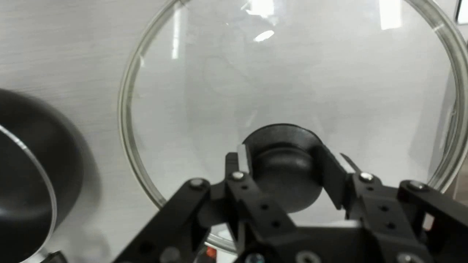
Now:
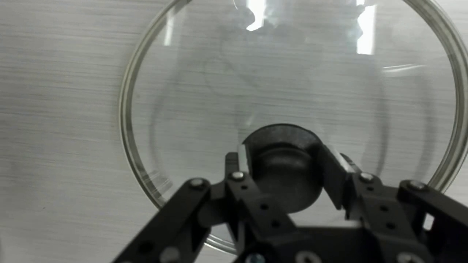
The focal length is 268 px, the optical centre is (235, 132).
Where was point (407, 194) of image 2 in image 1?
on the gripper
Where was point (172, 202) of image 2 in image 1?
on the gripper
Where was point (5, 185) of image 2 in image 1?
[110, 138]
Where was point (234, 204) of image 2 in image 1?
on the gripper
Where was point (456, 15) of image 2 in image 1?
out of view
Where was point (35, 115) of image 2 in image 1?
hidden
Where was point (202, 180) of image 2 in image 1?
on the gripper
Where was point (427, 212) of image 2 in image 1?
on the gripper
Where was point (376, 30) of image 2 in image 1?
out of view
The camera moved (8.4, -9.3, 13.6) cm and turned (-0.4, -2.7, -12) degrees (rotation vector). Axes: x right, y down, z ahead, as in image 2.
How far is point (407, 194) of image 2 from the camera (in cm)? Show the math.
In image 1: it moves with the camera, so can't triangulate
Depth by eye ~ 11.6 cm
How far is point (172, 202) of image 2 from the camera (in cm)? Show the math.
In image 1: it moves with the camera, so can't triangulate
Depth by eye ~ 10.6 cm
